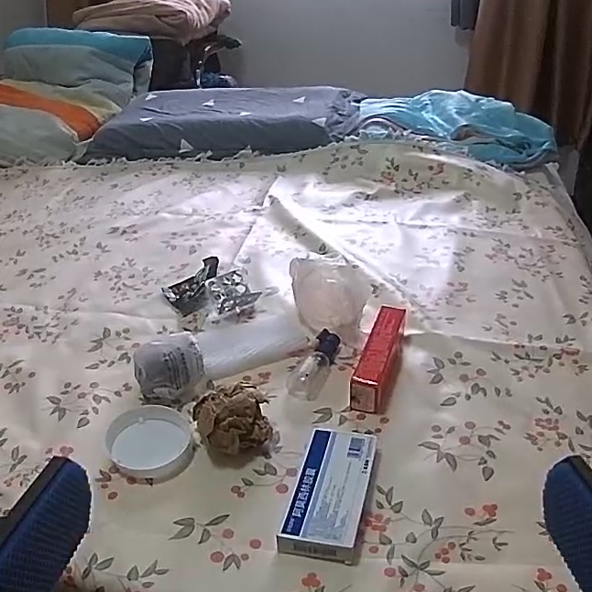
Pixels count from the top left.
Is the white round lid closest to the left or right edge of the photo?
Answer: left
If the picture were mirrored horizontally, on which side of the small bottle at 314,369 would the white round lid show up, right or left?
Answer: right
